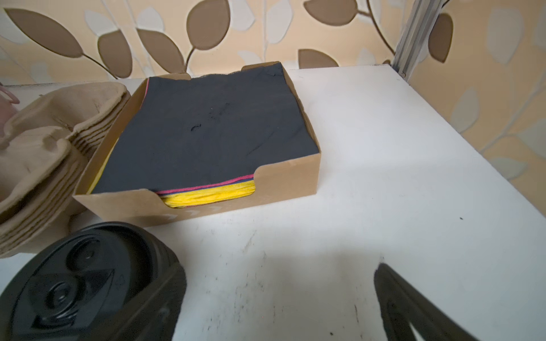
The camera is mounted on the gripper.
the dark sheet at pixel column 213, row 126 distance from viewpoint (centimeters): 22
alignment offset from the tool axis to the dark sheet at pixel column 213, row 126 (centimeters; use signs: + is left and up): 7, 3
